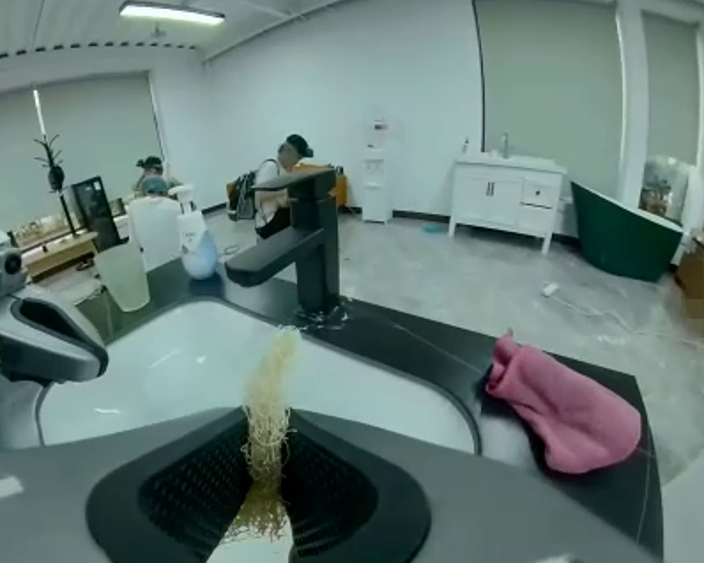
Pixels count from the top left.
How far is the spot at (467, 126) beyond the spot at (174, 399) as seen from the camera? 253 cm.
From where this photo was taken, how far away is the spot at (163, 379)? 26 cm.
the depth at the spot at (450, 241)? 276 cm.
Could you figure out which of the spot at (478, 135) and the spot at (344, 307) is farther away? The spot at (478, 135).
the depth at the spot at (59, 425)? 16 cm.
